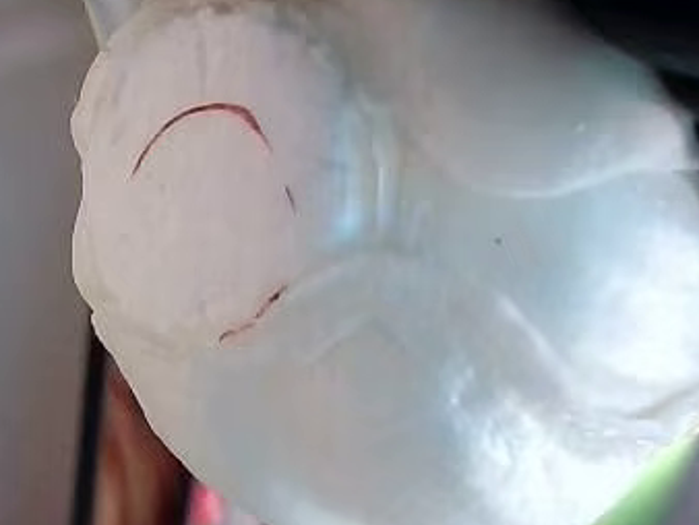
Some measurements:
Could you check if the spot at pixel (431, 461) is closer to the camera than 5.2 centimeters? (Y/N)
N

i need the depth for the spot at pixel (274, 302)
7.0 centimeters

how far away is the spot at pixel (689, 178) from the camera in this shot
7.0 centimeters

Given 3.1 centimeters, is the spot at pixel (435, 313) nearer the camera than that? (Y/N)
N

